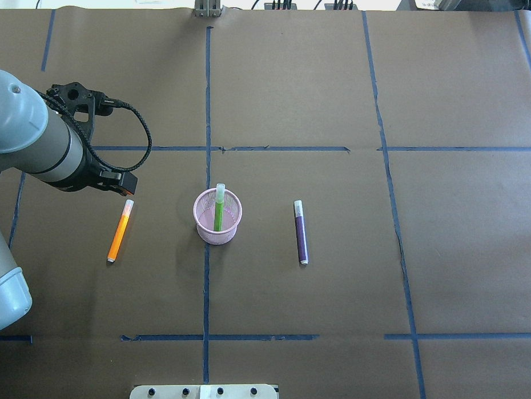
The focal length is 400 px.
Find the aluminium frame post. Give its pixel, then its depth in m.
(207, 4), 0.992 m
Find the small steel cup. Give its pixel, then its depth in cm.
(446, 0), 107.8 cm
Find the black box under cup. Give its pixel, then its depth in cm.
(473, 1), 110.8 cm
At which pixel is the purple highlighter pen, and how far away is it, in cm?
(298, 205), 85.2 cm
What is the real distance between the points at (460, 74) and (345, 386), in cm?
77.9
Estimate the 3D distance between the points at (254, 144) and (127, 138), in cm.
28.9
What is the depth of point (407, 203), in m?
0.857
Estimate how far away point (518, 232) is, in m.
0.835
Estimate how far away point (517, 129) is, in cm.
92.5
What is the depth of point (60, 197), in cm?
85.5
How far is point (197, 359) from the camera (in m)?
0.739
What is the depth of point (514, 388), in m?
0.732
